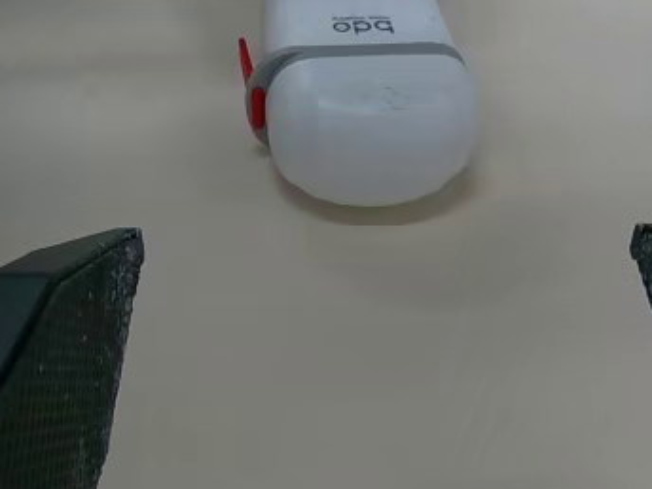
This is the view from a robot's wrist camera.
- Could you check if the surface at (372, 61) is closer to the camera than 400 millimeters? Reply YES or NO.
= YES
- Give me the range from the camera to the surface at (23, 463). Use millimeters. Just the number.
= 65
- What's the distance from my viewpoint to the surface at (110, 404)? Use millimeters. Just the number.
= 90
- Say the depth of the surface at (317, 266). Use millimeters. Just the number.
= 221
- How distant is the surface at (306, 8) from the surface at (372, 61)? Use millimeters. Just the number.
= 37
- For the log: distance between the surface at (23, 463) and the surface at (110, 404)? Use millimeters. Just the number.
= 25
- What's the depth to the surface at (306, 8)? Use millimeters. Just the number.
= 239
